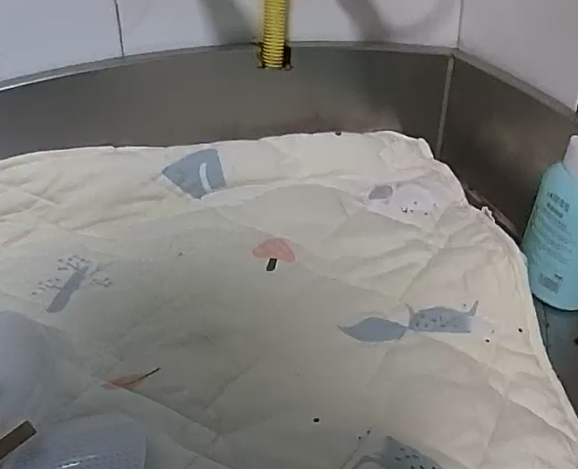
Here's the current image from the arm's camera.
The camera is separated from the spot at pixel (258, 192) by 43.0 centimeters.
Of the pair the spot at pixel (354, 429) and the spot at pixel (284, 322), the one farther out is the spot at pixel (284, 322).
Looking at the spot at pixel (187, 303) and the spot at pixel (398, 142), the camera sits closer to the spot at pixel (187, 303).
Taking depth into account, the spot at pixel (354, 429) and the spot at pixel (251, 75) are 30.3 centimeters apart.
